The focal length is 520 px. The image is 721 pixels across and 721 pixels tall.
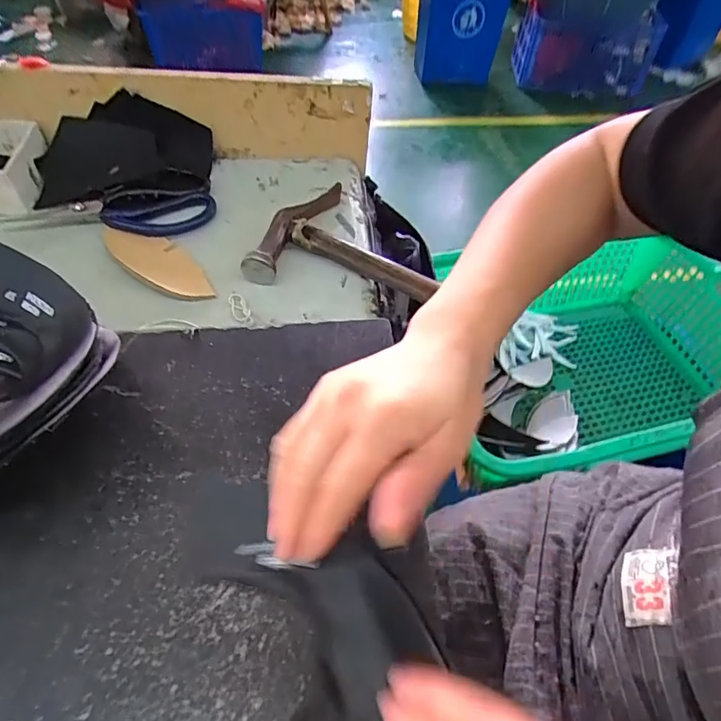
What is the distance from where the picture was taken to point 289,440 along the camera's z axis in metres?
0.251

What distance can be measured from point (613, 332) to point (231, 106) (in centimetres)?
67.2

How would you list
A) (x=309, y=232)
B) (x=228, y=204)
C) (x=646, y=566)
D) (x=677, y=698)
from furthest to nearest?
(x=228, y=204) → (x=309, y=232) → (x=646, y=566) → (x=677, y=698)

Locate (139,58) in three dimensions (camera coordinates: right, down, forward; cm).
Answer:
(-102.9, -140.5, 241.3)

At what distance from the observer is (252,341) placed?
381 millimetres

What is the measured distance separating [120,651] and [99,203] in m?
0.412

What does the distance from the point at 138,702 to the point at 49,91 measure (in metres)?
0.548

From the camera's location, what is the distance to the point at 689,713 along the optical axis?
0.909 ft

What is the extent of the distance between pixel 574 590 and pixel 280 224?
37.4 cm

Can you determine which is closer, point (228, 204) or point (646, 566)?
point (646, 566)

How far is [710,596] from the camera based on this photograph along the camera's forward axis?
0.735 ft

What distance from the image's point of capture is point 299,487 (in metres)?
0.240

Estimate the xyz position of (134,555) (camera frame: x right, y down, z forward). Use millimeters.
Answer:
(-123, 106, 282)

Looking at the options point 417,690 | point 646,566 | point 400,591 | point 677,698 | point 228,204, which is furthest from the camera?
point 228,204

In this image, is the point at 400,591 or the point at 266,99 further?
the point at 266,99

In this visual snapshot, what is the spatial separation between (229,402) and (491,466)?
1.000 feet

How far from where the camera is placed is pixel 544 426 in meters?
0.678

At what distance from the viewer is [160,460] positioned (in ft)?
1.043

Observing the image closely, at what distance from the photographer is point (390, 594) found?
0.249 meters

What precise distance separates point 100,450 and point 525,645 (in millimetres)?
301

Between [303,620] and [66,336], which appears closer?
[303,620]

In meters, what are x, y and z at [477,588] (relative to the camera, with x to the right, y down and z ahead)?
(0.086, 0.168, 0.382)

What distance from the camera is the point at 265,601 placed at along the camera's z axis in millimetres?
269
